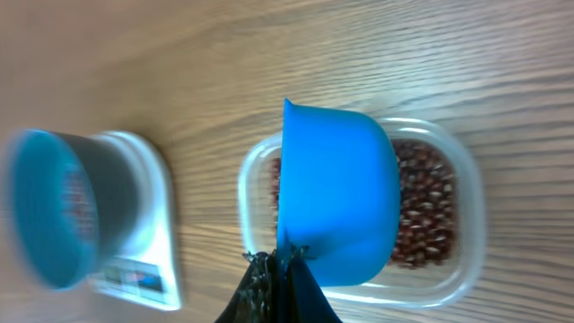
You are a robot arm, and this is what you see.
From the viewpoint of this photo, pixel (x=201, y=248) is 13.8in away.
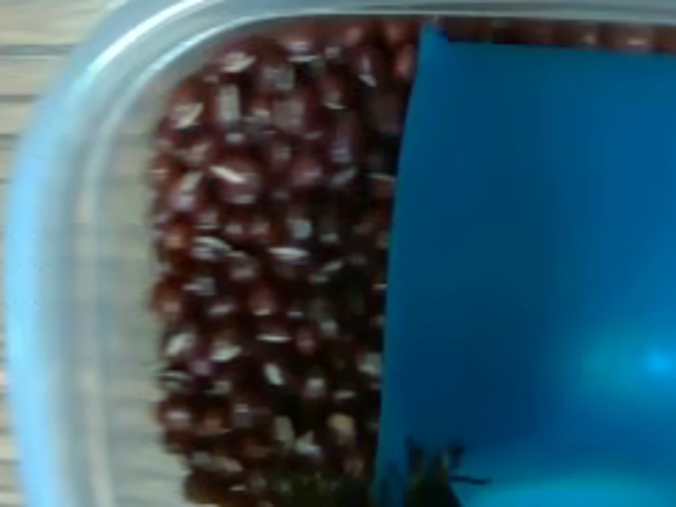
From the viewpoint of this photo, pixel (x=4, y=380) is 8.1in away.
